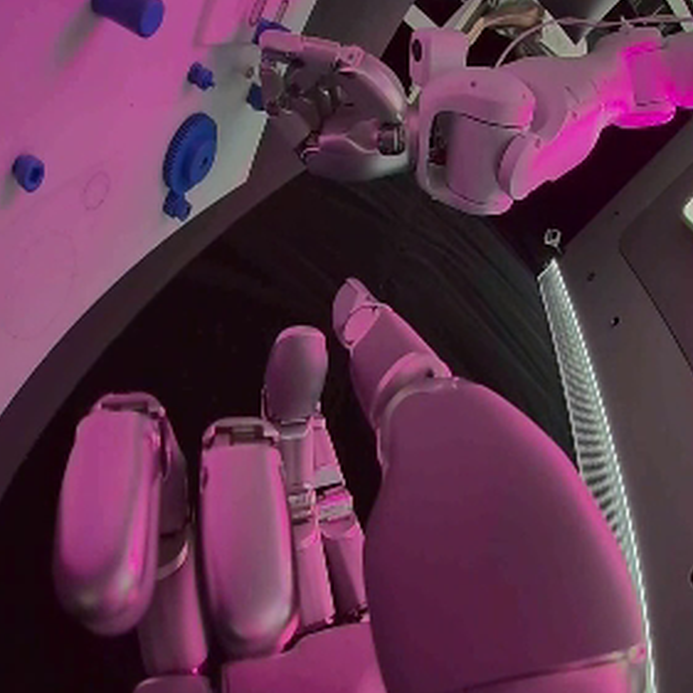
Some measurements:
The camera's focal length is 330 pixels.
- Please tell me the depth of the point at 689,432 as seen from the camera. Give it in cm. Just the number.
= 92.5
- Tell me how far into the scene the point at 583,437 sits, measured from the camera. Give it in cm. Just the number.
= 151.0
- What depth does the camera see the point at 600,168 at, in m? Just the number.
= 2.188
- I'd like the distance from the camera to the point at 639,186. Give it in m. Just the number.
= 1.939
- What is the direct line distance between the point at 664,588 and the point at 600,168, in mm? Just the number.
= 2618
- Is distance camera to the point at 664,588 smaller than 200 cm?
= yes
